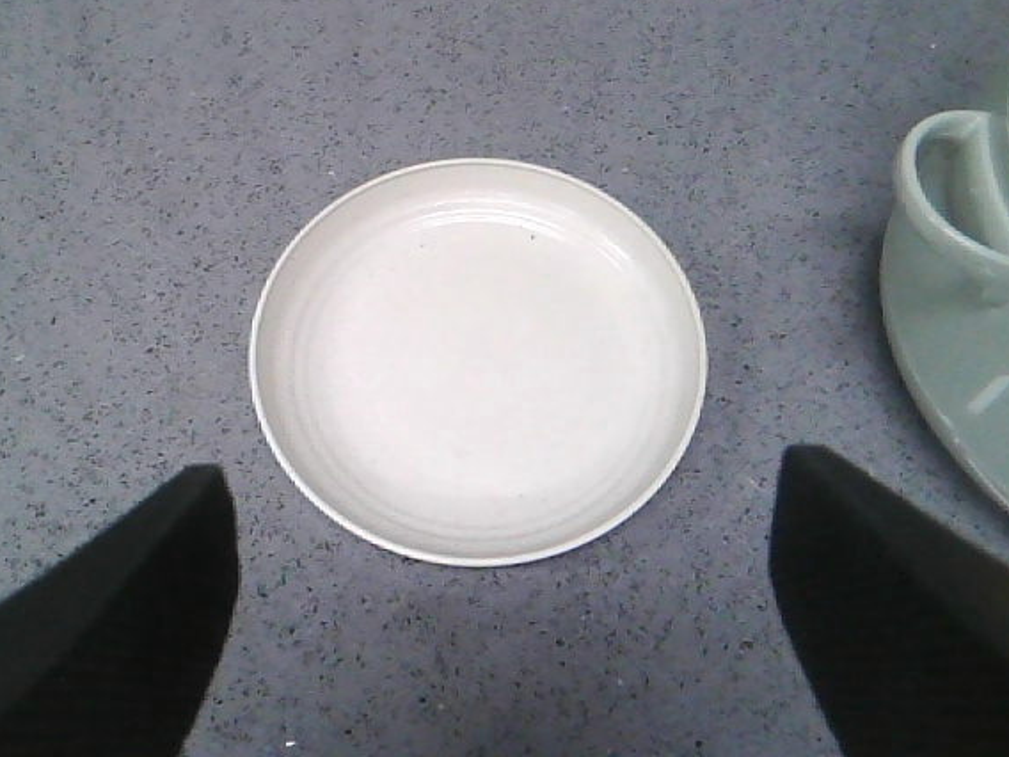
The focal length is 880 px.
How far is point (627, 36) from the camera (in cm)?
52.6
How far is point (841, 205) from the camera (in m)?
0.464
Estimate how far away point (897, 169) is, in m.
0.318
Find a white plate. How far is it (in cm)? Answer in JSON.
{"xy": [480, 358], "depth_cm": 39.8}
